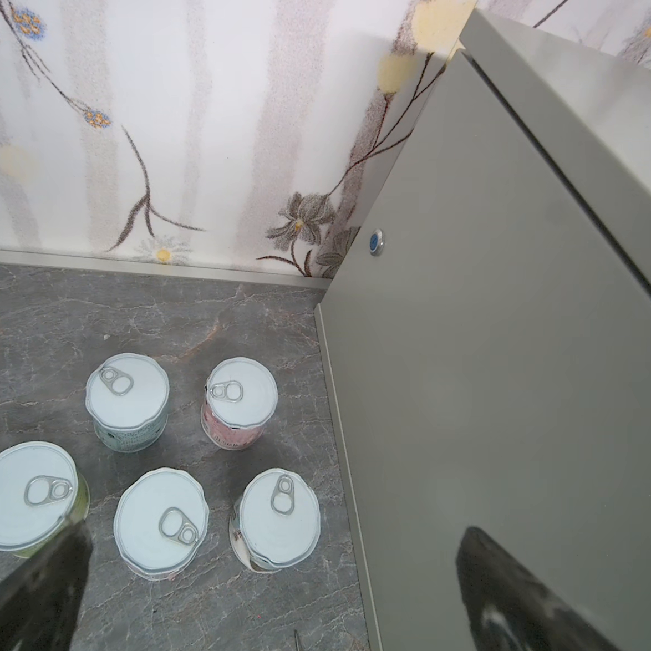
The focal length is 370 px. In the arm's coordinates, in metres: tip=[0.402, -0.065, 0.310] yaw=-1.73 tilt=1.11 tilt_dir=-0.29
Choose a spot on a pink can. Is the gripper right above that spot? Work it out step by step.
Pink can: at (239, 405)
Going straight down, the gripper lands at: (180, 599)
Gap right in the picture ~ 0.034 m
Gap up in the picture ~ 0.149 m
Picture right, in the arm's axes = (cos(yaw), sin(yaw)) = (cos(-1.73), sin(-1.73)) = (-0.159, -0.987)
Picture up, in the arm's axes = (-sin(yaw), cos(yaw)) = (0.987, -0.159)
Move = gap right * picture right + gap up * picture up = 0.034 * (-0.159, -0.987) + 0.149 * (0.987, -0.159) = (0.142, -0.057) m
Goal = tip + move = (0.402, -0.065) + (0.142, -0.057) = (0.544, -0.122) m
Length of the move = sqrt(0.142**2 + (-0.057)**2) = 0.153 m
Lined up (within 0.02 m)? 0.153 >= 0.02, so no
